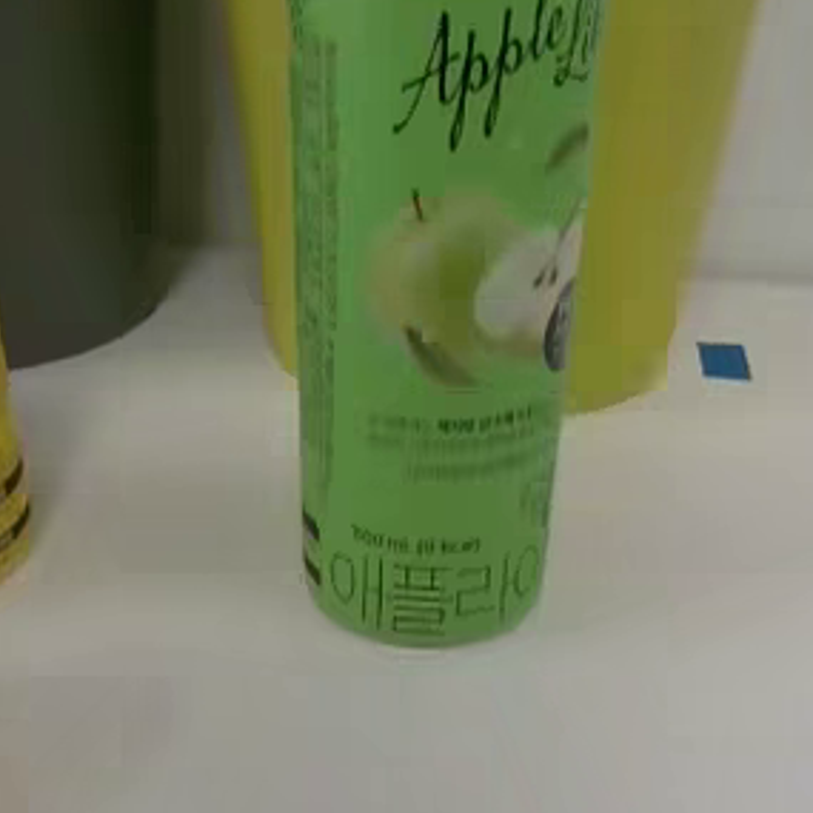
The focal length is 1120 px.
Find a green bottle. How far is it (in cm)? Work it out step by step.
Pixel: (446, 203)
Edge pixels: (292, 154), (591, 154)
Size in the image = 591 - 292 = 299 px
Physical size ~ 6.0 cm
Distance = focal length * physical size / size in the image = 1120 * 6.0 / 299 = 22.5 cm
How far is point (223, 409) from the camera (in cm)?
38.7
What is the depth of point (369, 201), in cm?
21.6
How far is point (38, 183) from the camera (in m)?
0.375
